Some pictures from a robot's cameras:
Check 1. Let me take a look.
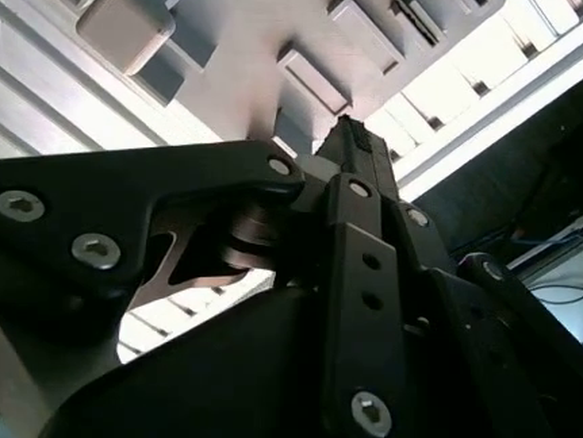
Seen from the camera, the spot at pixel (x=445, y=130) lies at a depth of 386 millimeters.
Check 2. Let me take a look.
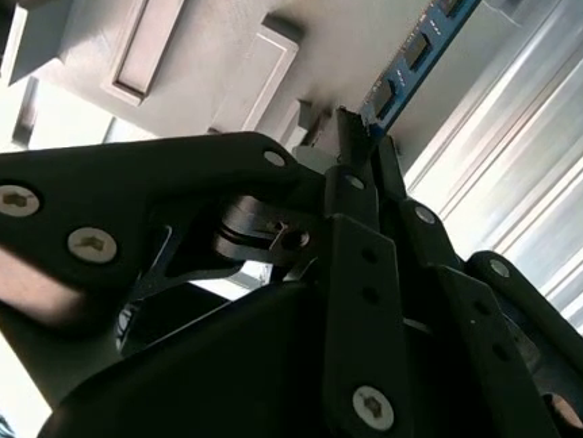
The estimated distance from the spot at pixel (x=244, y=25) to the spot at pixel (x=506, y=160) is 135 millimeters.
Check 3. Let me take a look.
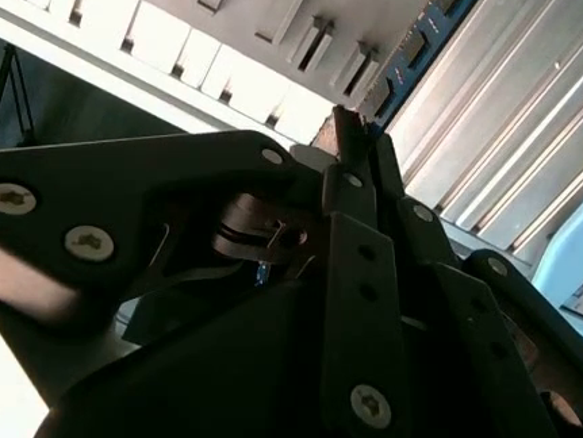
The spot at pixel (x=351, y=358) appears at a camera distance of 74 millimeters.
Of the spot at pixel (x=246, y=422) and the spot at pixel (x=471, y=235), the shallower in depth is the spot at pixel (x=246, y=422).
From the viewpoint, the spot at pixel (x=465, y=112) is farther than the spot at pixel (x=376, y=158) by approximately 249 millimeters.
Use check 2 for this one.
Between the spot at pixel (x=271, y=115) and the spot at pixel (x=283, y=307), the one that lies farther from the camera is the spot at pixel (x=271, y=115).
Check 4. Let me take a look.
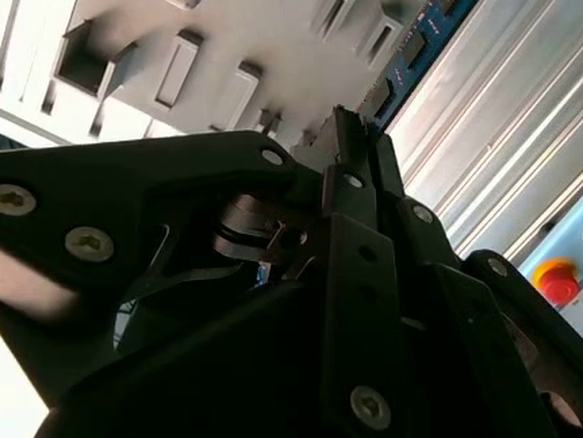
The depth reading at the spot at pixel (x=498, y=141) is 405 millimeters.
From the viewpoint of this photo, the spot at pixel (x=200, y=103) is 401 millimeters away.
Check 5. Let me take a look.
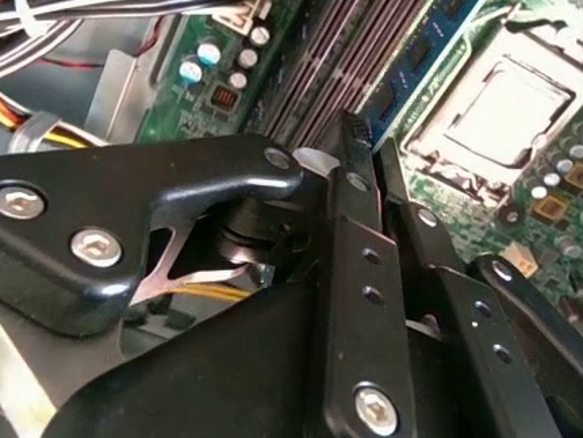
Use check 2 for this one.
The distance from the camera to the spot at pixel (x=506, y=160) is 246 millimeters.
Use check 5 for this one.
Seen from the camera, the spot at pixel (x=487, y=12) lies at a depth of 175 millimeters.
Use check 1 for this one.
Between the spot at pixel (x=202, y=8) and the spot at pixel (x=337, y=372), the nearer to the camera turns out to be the spot at pixel (x=337, y=372).
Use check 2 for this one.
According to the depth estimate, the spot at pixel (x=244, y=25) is 216 millimeters from the camera.
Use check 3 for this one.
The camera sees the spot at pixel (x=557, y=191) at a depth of 426 millimeters.
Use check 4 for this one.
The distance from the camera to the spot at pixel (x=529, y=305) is 114 millimeters.
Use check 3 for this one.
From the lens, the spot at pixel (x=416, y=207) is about 132 millimeters away.
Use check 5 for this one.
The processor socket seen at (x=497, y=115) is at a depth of 195 millimeters.
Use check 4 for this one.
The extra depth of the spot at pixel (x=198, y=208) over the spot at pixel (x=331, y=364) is 34 millimeters.
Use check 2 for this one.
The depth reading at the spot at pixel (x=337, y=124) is 156 millimeters.
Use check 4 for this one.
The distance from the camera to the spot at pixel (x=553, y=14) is 347 millimeters.
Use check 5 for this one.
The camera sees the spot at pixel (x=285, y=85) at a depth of 185 millimeters.
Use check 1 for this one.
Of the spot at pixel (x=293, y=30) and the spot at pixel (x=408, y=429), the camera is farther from the spot at pixel (x=293, y=30).
